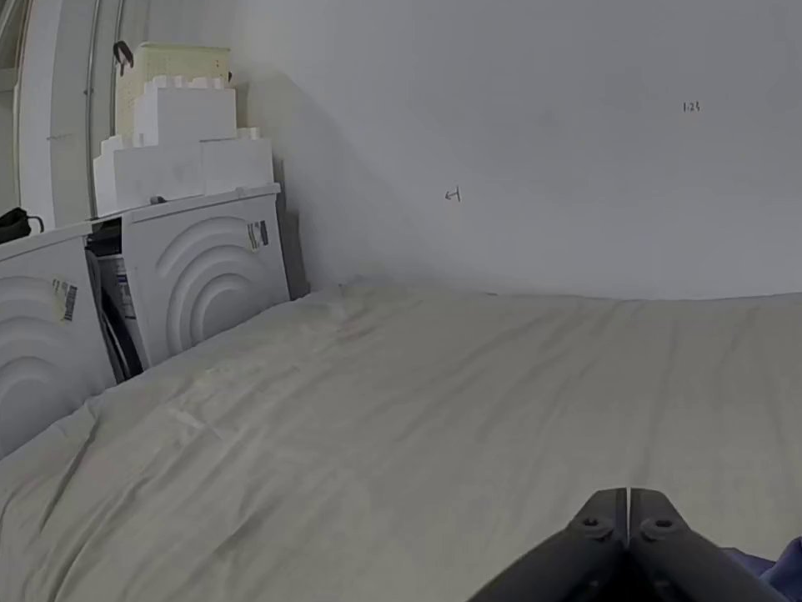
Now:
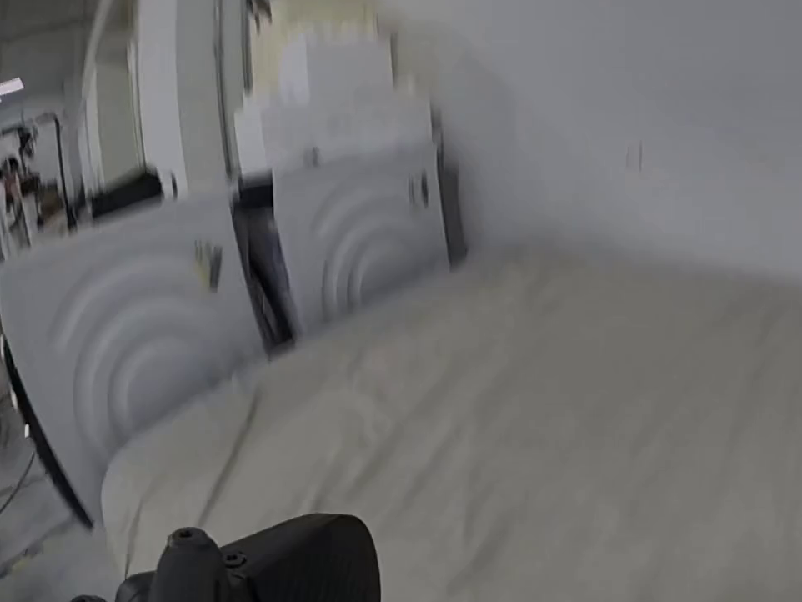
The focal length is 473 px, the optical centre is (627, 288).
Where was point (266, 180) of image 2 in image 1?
[116, 220]
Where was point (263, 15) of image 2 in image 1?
[127, 63]
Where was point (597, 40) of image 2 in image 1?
[418, 80]
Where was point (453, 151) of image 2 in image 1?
[294, 195]
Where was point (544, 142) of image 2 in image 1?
[373, 181]
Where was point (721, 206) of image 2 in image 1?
[533, 230]
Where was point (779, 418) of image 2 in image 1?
[544, 407]
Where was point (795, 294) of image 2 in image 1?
[600, 305]
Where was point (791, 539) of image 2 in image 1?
[524, 509]
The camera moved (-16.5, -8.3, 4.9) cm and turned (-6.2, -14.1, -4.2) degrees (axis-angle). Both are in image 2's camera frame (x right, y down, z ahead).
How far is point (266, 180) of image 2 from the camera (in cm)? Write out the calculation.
In image 1: (116, 220)
Lens distortion: too large to triangulate
Estimated depth ~ 85.4 cm
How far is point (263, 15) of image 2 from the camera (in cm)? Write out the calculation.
In image 1: (127, 63)
Lens distortion: too large to triangulate
Estimated depth ~ 96.3 cm
